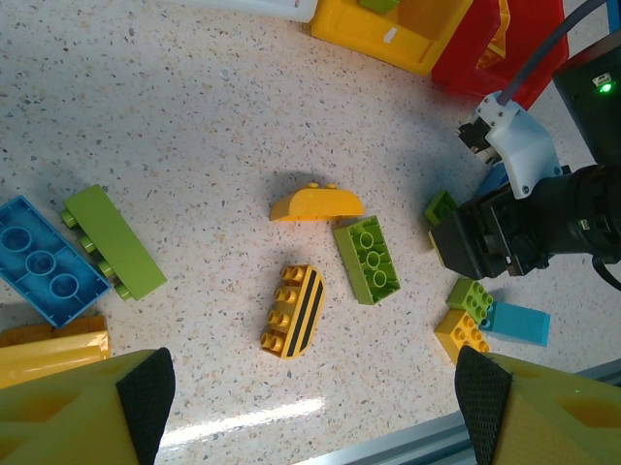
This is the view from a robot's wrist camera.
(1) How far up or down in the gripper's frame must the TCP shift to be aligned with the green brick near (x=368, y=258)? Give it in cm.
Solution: The gripper should go 8.3 centimetres down.
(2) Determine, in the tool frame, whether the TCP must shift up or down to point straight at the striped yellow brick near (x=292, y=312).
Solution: Go down.
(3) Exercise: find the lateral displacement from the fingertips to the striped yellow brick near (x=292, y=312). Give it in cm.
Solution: That's 1.5 centimetres left.
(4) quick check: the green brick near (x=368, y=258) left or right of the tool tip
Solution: From what I can see, right.
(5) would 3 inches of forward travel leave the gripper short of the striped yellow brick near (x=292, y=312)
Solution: yes
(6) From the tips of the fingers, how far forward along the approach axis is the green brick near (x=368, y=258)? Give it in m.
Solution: Around 0.194 metres to go.
